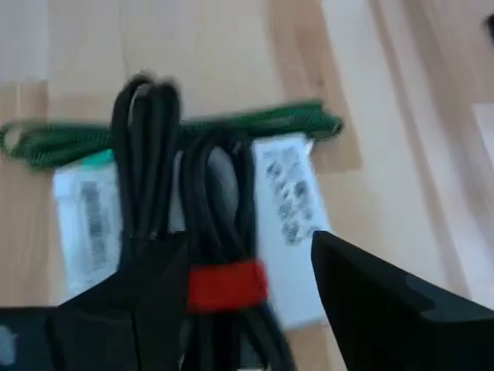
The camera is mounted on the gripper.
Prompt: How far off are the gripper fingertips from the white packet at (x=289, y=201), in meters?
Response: 0.049

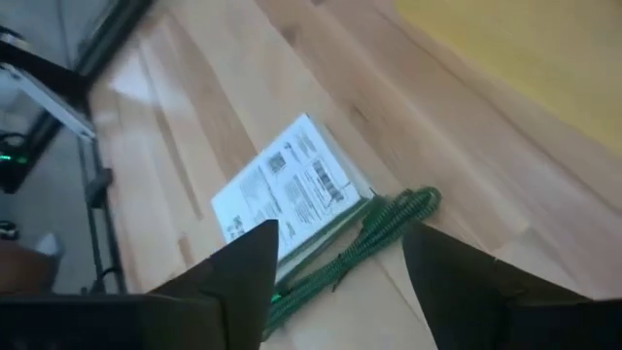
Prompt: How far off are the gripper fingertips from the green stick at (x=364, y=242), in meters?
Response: 0.110

